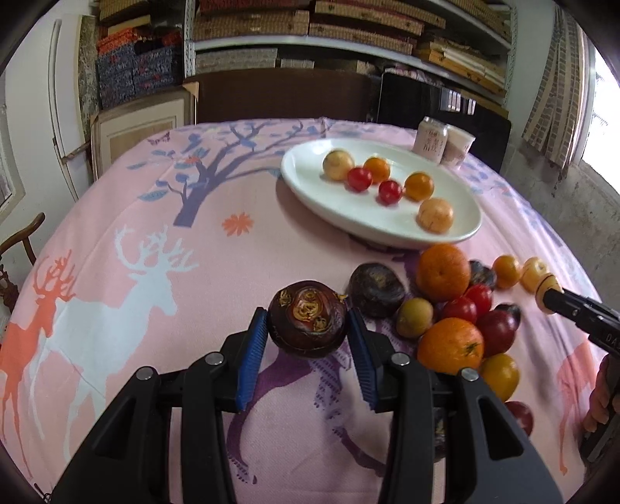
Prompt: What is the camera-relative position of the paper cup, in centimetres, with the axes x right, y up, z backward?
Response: (31.2, 23.4, -37.0)

